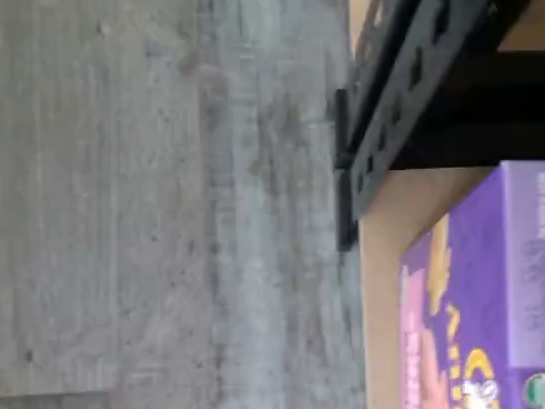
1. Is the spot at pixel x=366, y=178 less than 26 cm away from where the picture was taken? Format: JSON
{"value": false}
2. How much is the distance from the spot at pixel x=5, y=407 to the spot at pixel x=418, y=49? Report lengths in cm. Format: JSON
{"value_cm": 33.7}
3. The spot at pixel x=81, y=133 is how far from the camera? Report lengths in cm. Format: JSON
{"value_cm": 49.7}
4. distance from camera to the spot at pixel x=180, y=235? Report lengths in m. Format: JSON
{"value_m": 0.483}
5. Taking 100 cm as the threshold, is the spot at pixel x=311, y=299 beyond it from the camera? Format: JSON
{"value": false}
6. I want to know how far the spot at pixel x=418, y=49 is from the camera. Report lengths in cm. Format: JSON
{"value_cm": 25.6}
